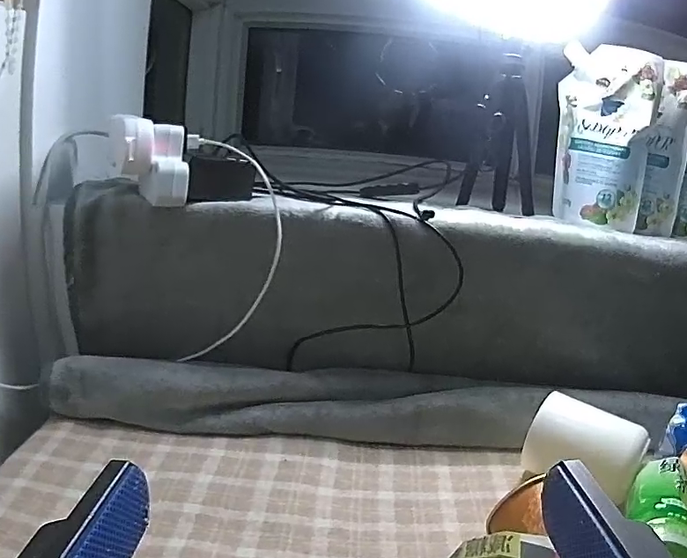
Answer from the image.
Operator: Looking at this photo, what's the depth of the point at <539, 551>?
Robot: Roughly 221 millimeters.
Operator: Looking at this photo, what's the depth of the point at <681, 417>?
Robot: Roughly 417 millimeters.
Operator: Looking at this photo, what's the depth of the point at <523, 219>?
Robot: Roughly 506 millimeters.
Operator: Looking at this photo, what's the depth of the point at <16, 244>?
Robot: Roughly 474 millimeters.
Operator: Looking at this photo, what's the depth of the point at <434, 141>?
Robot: Roughly 1234 millimeters.
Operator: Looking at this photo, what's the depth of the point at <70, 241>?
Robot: Roughly 470 millimeters.
